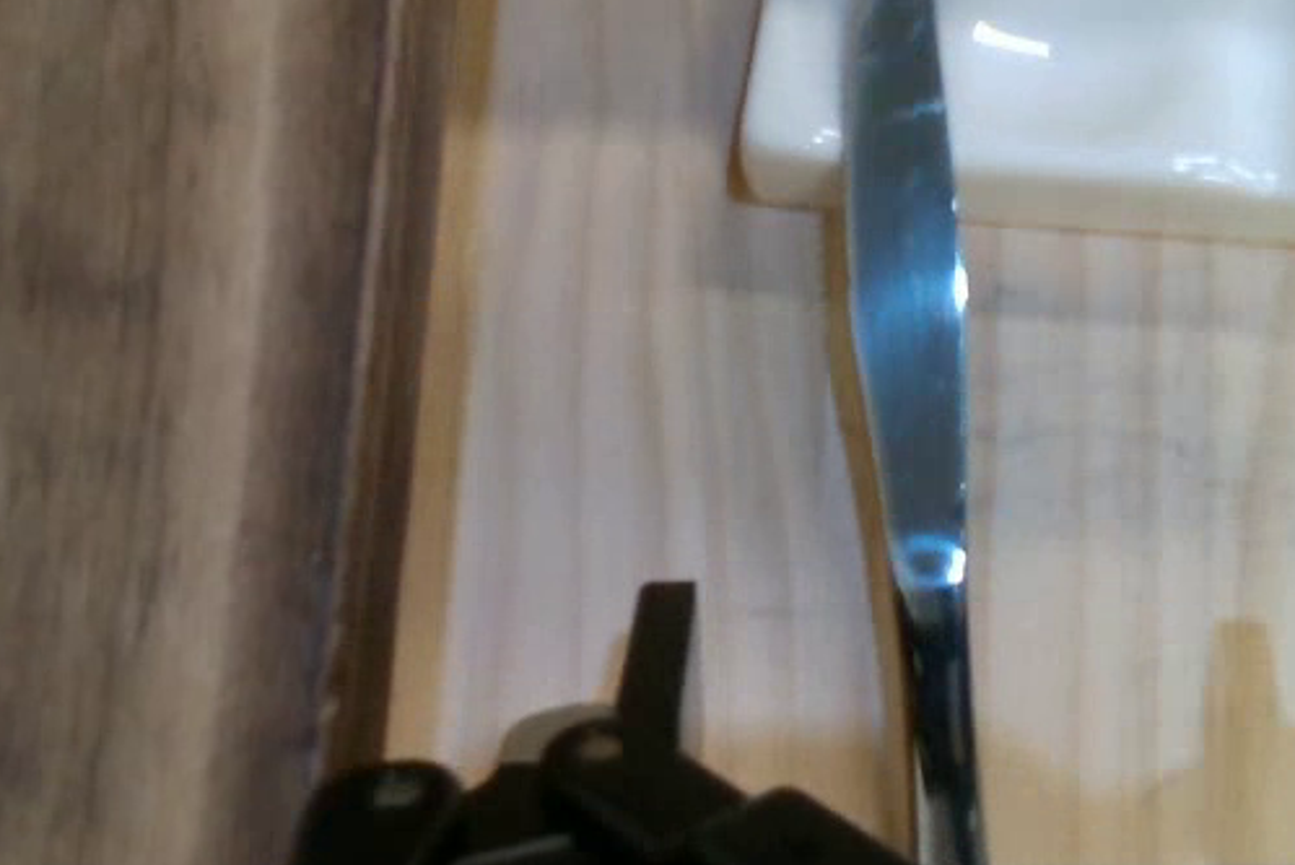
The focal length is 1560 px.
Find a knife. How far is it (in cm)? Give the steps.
Location: (912, 377)
Edges: (857, 362), (963, 357)
Size in the image = sqrt((963 - 857)**2 + (362 - 357)**2) = 106 px
Real size ~ 1.5 cm
Depth = focal length * real size / size in the image = 1560 * 1.5 / 106 = 22.1 cm
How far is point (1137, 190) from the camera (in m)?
0.239
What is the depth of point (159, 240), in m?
0.155
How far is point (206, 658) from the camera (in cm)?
14.6
